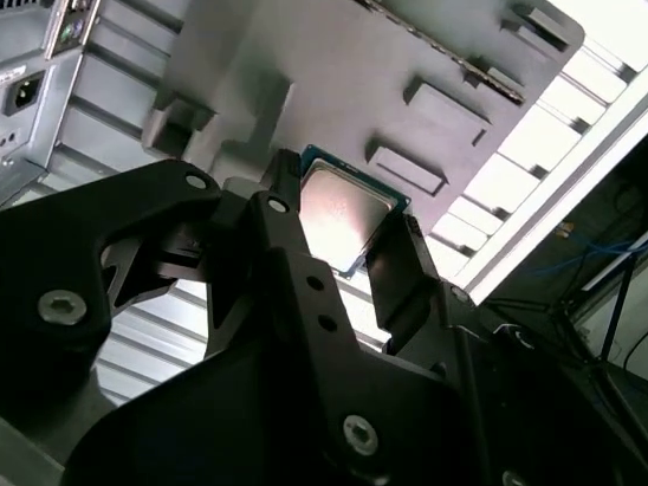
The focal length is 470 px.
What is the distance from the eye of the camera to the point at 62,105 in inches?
11.95

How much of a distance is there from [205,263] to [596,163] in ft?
1.058

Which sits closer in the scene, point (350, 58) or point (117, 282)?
point (117, 282)

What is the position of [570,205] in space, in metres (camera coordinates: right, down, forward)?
(0.183, -0.028, 0.352)

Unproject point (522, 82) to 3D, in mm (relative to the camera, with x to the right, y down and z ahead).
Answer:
(126, -102, 298)

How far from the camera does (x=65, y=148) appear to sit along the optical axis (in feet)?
1.085

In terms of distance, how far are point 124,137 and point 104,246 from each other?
0.276 m

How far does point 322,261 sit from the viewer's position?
3.79 inches

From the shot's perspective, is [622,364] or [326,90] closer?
[326,90]

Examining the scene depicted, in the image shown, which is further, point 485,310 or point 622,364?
point 622,364

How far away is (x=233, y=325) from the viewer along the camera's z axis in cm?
9.8

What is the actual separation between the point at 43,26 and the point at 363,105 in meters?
0.186

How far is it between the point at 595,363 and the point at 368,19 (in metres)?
1.150

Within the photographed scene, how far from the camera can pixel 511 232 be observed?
0.366m

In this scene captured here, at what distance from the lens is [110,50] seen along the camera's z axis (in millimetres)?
295

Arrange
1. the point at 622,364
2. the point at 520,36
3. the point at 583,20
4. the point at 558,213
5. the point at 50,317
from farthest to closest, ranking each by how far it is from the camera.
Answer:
the point at 622,364, the point at 558,213, the point at 583,20, the point at 520,36, the point at 50,317

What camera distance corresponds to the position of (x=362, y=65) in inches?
11.55

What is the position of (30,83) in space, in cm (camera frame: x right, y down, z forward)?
(-17.7, -9.6, 27.1)

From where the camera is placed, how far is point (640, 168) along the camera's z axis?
1189mm

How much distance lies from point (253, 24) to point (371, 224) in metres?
0.189

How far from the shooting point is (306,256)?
95 millimetres

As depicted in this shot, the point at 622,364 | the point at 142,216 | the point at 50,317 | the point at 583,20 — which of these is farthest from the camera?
the point at 622,364

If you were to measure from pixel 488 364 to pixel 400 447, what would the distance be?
36 mm
